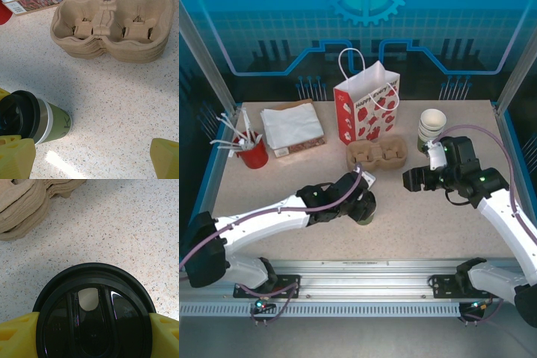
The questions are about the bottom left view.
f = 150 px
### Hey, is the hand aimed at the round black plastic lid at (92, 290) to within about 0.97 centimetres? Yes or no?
No

